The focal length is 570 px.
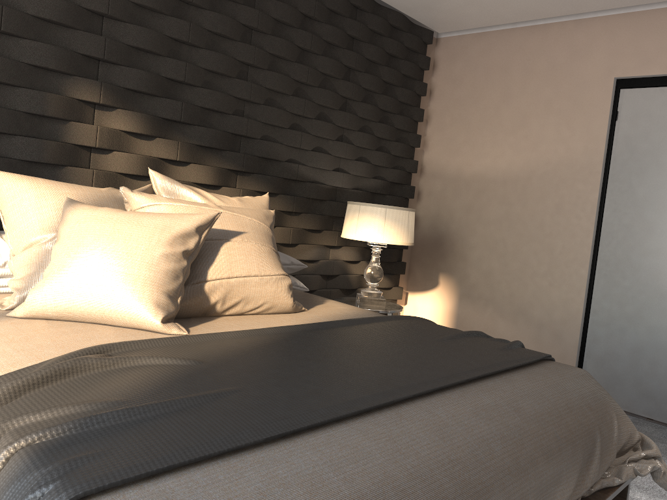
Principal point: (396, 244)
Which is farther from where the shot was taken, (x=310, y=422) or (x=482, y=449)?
(x=482, y=449)

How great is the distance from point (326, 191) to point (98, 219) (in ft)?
6.62

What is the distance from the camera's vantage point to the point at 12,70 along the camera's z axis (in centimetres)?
233

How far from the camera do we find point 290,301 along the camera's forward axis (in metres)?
2.19

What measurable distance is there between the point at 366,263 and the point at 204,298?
7.33 ft

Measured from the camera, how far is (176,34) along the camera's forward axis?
9.33ft

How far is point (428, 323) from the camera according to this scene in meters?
2.34

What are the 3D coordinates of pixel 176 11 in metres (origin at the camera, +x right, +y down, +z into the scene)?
(-1.09, -1.16, 2.85)

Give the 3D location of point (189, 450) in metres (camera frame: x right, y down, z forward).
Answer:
(-0.36, 0.36, 1.00)

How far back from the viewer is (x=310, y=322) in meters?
2.13

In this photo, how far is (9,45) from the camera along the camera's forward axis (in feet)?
7.66

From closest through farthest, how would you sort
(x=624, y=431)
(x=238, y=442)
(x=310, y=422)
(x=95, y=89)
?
(x=238, y=442) → (x=310, y=422) → (x=624, y=431) → (x=95, y=89)

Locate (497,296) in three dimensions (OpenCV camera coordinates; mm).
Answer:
(729, 379, 4149)

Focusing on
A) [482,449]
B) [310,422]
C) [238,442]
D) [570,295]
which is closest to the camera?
[238,442]

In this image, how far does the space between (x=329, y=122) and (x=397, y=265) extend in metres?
1.28

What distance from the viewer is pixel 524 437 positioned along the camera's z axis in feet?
4.89

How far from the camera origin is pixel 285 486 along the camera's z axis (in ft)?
3.25

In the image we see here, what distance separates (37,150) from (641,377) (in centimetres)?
345

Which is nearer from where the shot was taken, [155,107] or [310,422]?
[310,422]

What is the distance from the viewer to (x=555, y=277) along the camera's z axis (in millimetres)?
3867

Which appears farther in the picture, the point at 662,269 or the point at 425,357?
the point at 662,269

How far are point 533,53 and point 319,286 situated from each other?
2.21 metres

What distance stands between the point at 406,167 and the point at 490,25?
119 cm
